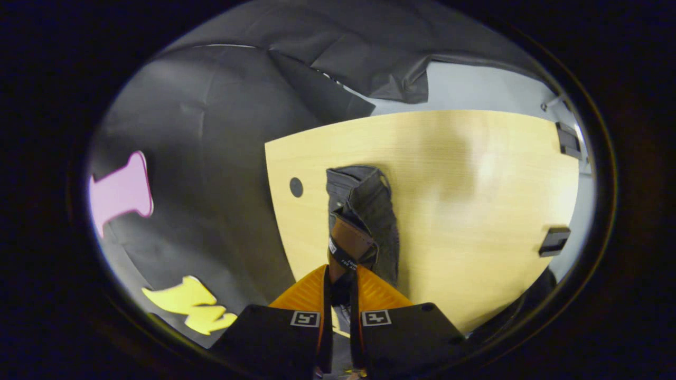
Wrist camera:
- Find the depth of the spot at pixel column 405, row 226.
[1] 27cm
[2] 46cm
- 1
- Find the depth of the spot at pixel column 248, row 245.
[1] 43cm
[2] 16cm
[3] 26cm
- 1
- Find the depth of the spot at pixel column 210, row 282.
[1] 52cm
[2] 31cm
[3] 18cm
[4] 11cm
- 2
- Find the depth of the spot at pixel column 285, row 297.
[1] 4cm
[2] 17cm
[3] 8cm
- 3
